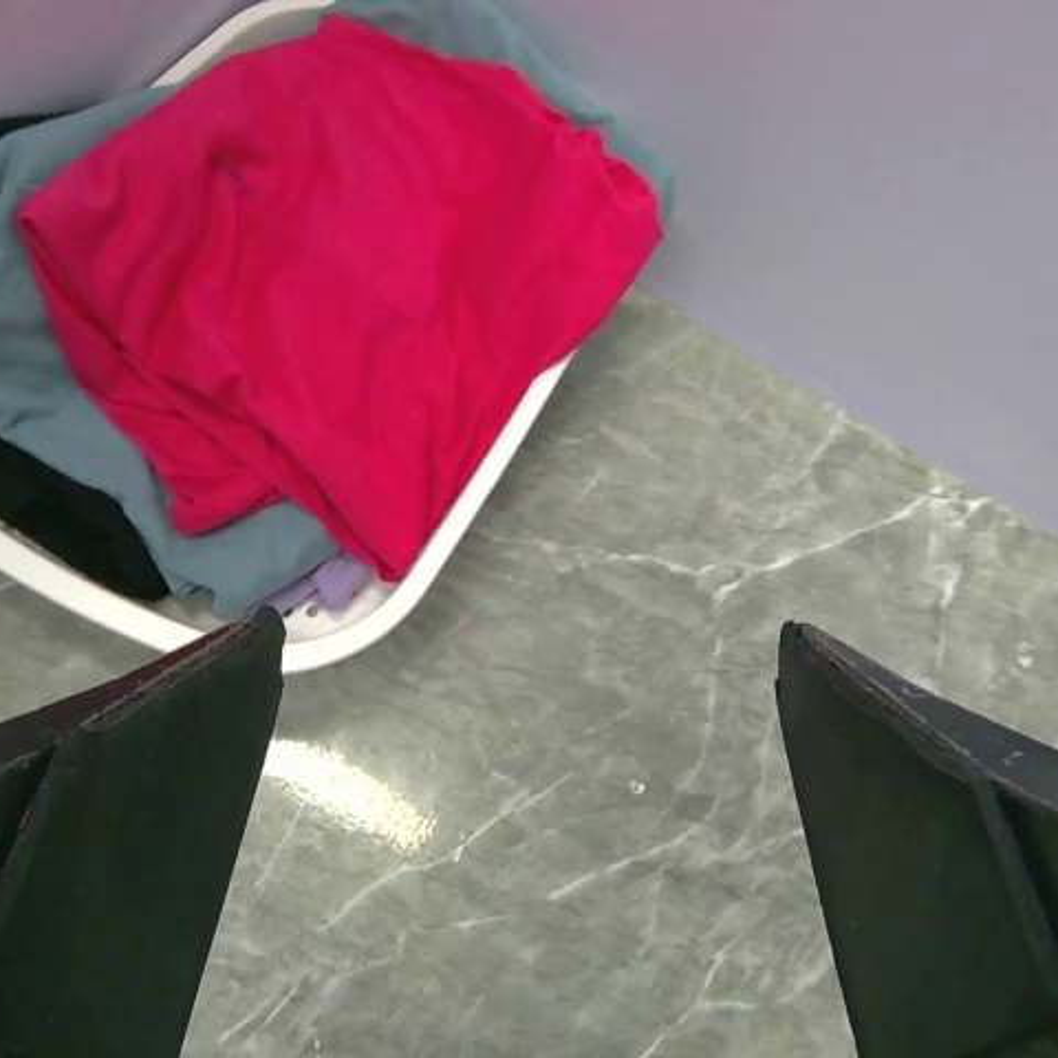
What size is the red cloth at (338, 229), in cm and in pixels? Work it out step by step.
True size ≈ 24.8 cm
Opposite edges: (155, 464), (468, 63)
Size in the image = √((468 - 155)² + (464 - 63)²) = 509 px
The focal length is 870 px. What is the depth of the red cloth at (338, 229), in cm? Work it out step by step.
Depth = focal length × true size / size in the image = 870 × 24.8 / 509 = 42.4 cm
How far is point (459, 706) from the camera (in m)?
0.424
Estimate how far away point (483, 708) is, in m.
0.427
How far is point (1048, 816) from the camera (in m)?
0.068
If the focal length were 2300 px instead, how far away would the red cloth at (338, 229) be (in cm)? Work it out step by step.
Depth = focal length × true size / size in the image = 2300 × 24.8 / 509 = 112.1 cm
